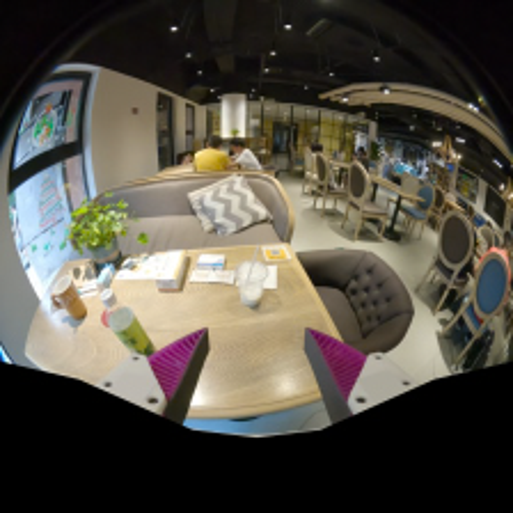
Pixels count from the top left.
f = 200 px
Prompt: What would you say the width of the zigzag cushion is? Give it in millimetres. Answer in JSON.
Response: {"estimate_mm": 456}

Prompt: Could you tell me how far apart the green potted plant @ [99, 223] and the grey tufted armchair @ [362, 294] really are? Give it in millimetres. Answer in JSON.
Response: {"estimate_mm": 1164}

